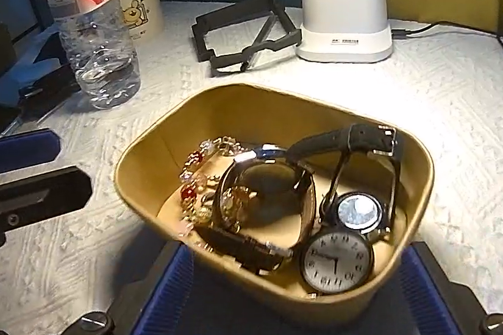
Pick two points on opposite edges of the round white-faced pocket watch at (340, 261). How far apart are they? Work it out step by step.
True span ≈ 3.8 cm
Edge pixels: (299, 265), (372, 258)
Span in pixels = √((372 - 299)² + (265 - 258)²) = 73 px
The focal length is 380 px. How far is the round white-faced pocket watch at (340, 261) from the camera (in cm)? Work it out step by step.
Distance = focal length · true span / span in pixels = 380 · 3.8 / 73 = 19.8 cm
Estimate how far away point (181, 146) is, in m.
0.25
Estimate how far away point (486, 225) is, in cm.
20.9
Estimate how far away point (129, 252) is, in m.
0.22
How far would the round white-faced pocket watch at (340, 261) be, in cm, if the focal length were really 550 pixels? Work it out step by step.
Distance = focal length · true span / span in pixels = 550 · 3.8 / 73 = 28.6 cm
